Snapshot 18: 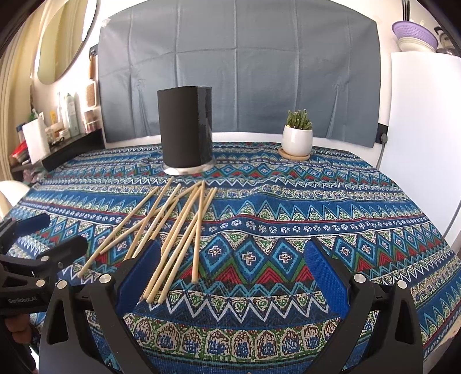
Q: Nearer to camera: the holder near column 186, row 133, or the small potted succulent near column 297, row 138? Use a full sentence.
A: In the depth comparison of the holder near column 186, row 133 and the small potted succulent near column 297, row 138, the closer one is the holder.
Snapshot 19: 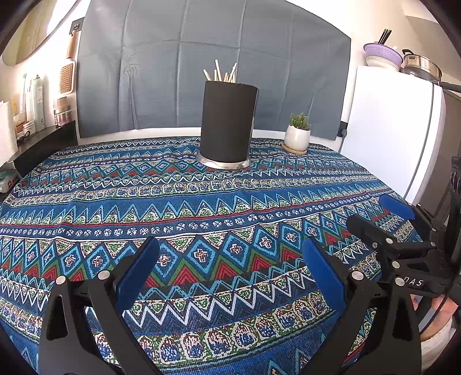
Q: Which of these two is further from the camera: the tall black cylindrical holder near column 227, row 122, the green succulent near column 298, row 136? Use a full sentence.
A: Ranking the tall black cylindrical holder near column 227, row 122 and the green succulent near column 298, row 136 by depth, the farther comes out as the green succulent.
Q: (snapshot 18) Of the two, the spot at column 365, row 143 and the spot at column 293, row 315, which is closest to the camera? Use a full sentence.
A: Of the spot at column 293, row 315 and the spot at column 365, row 143, the one nearer the lens is the spot at column 293, row 315.
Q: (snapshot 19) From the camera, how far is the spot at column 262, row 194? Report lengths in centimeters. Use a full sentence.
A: The camera's distance to the spot at column 262, row 194 comes out to 27 cm.
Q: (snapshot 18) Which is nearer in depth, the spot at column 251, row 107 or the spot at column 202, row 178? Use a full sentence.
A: Weighing the spot at column 251, row 107 against the spot at column 202, row 178 for camera distance, the nearer is the spot at column 202, row 178.
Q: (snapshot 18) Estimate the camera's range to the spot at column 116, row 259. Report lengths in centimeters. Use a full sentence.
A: The z-distance from the camera to the spot at column 116, row 259 is 15 cm.
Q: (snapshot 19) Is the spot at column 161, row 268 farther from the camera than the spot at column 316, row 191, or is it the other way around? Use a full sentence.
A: Comparing how far the spot at column 161, row 268 and the spot at column 316, row 191 are from the camera, the farther is the spot at column 316, row 191.
